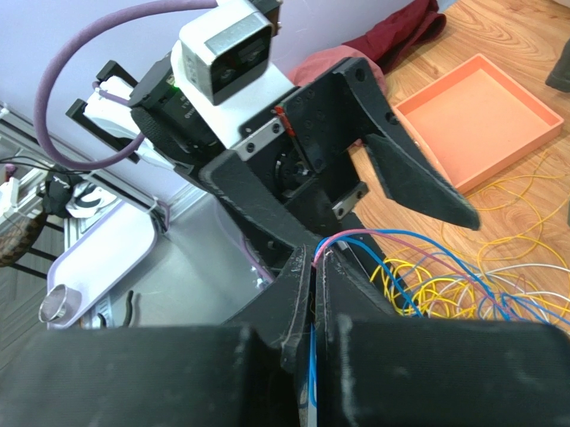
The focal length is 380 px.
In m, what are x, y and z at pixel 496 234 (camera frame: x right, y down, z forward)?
(0.271, 0.027, 0.471)

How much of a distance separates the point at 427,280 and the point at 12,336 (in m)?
2.69

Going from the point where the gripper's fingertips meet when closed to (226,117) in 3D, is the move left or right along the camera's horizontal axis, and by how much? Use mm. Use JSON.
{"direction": "left", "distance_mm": 43}

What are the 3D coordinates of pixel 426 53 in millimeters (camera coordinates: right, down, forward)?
(256, -290, 671)

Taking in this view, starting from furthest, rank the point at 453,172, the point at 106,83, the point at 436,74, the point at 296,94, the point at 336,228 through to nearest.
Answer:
the point at 436,74 → the point at 453,172 → the point at 106,83 → the point at 336,228 → the point at 296,94

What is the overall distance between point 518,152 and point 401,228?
0.602 ft

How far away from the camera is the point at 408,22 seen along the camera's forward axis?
25.83 inches

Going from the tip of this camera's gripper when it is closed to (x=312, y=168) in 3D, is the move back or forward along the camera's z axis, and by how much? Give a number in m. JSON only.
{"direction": "forward", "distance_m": 0.088}

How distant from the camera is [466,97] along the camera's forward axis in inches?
22.94

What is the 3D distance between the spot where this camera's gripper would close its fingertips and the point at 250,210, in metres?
0.06

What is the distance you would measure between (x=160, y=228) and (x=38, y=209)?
0.61 metres

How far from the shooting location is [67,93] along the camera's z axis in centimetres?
62.8

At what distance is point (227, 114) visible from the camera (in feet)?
0.73

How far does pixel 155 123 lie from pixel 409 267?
1.248ft

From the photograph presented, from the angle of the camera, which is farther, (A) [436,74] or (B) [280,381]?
(A) [436,74]

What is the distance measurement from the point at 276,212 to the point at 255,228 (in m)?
0.02

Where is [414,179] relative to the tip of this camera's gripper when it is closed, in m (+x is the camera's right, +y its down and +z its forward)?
(0.069, -0.037, 0.080)

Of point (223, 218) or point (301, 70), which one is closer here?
point (301, 70)

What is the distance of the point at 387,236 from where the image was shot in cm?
54.5

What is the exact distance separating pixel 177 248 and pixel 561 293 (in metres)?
0.63

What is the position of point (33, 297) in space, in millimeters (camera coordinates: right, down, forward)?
(-1548, 519, 2463)

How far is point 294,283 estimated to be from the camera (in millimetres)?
103

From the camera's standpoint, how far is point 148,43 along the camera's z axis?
621mm

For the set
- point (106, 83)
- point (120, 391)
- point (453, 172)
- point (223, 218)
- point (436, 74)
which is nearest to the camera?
point (120, 391)

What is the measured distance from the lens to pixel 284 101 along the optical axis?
218 mm

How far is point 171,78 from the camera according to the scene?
247 mm
